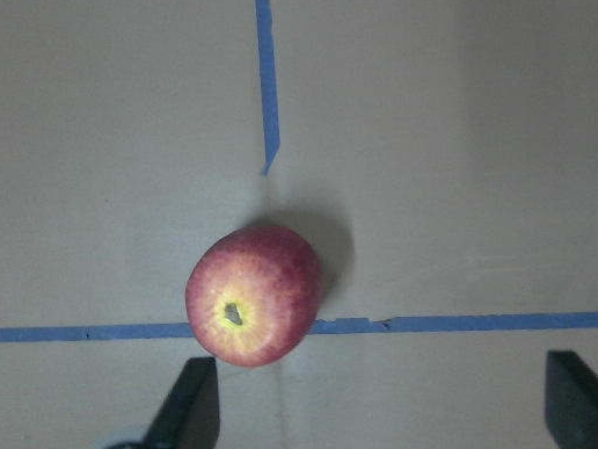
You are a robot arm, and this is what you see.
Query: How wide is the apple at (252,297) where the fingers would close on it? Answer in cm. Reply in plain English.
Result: Side to side, the width of the apple at (252,297) is about 8.2 cm.
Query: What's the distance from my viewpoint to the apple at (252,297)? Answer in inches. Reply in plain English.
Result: In this image, the depth of the apple at (252,297) is roughly 11.4 in.
